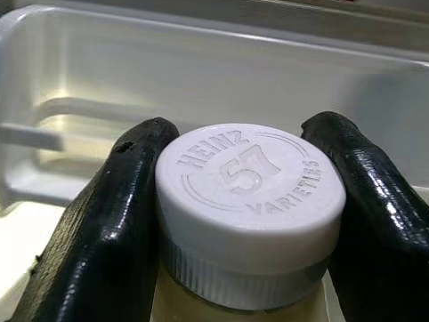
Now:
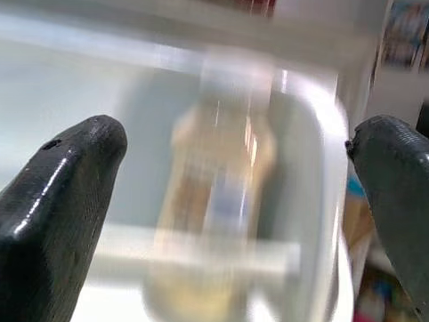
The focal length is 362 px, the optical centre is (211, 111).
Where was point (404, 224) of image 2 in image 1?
on the gripper
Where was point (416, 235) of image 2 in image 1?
on the gripper
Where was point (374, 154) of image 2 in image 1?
on the gripper
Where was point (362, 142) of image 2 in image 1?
on the gripper
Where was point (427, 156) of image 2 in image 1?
on the gripper
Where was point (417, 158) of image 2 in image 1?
on the gripper
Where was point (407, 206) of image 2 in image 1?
on the gripper
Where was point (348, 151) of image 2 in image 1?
on the gripper
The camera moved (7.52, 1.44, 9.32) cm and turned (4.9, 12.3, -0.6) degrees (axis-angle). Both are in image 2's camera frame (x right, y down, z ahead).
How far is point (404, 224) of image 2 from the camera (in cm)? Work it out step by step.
Same point in image 1: it moves with the camera, so can't triangulate
Depth by eye ≈ 7.7 cm
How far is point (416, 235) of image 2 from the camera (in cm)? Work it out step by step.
Same point in image 1: it moves with the camera, so can't triangulate
Depth by eye ≈ 7.3 cm
